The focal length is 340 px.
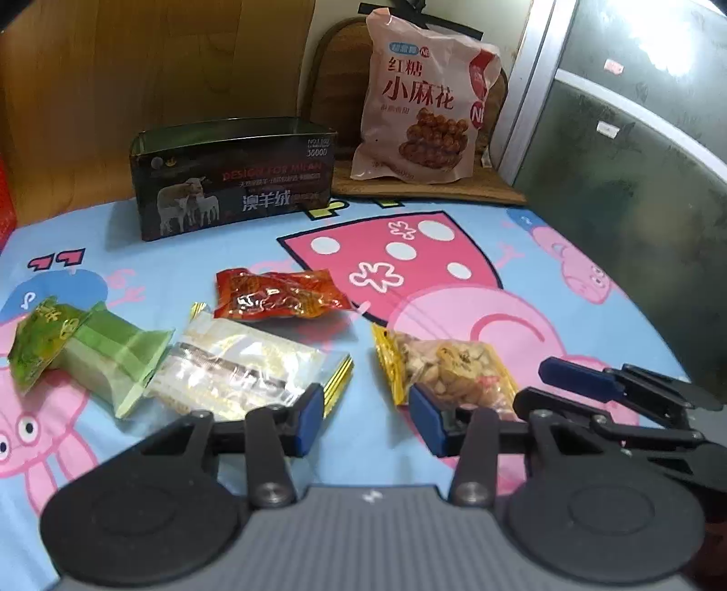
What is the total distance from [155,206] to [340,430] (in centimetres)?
24.4

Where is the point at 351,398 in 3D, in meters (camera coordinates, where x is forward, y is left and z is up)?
(0.191, 0.012, -0.050)

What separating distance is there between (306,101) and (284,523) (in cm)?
47.7

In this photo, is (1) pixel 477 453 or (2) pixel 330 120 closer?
(1) pixel 477 453

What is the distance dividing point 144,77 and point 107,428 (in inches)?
14.88

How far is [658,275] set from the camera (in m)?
0.39

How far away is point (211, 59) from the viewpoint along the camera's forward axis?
0.28 metres

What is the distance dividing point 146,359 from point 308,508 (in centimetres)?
15.9

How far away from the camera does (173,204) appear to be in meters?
0.25

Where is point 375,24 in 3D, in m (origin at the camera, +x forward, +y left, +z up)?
(0.292, -0.004, 0.339)

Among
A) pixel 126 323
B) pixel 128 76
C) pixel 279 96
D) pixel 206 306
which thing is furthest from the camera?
pixel 279 96

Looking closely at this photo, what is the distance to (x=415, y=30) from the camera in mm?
303

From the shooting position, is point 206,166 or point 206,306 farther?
point 206,166

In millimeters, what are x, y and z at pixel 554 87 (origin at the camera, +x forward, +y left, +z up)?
(439, -326, 399)

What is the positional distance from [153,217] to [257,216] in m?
0.10

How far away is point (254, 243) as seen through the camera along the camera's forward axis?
0.921ft

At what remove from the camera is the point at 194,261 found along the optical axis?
251mm

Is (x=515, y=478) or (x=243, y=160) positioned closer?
(x=515, y=478)

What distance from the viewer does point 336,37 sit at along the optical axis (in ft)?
1.09

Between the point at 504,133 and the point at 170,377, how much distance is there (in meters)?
0.67

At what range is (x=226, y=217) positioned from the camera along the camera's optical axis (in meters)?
0.29

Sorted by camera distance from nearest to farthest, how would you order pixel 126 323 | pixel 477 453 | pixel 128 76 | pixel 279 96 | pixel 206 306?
1. pixel 477 453
2. pixel 126 323
3. pixel 206 306
4. pixel 128 76
5. pixel 279 96

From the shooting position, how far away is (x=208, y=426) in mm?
83
